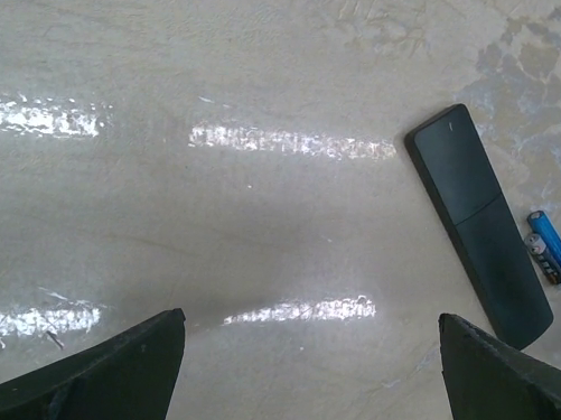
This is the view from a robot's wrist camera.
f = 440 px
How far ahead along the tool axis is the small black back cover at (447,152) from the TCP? I'd say 109 millimeters.
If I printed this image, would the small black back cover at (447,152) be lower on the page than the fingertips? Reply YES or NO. NO.
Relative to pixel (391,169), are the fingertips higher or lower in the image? In the image, the fingertips appear lower than pixel (391,169).
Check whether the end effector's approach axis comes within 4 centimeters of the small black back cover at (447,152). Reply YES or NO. NO
